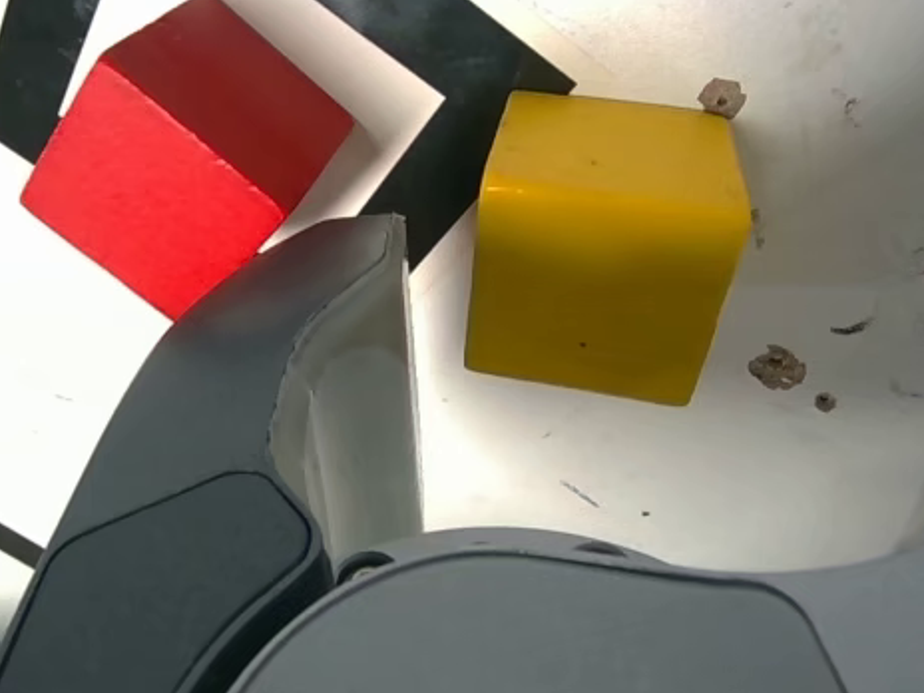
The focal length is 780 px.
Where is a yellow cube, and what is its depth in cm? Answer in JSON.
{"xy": [614, 204], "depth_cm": 11.7}
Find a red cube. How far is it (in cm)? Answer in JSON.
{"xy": [194, 136], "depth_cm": 12.8}
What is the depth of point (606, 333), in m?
0.13
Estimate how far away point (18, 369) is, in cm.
24.1
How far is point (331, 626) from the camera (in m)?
0.06
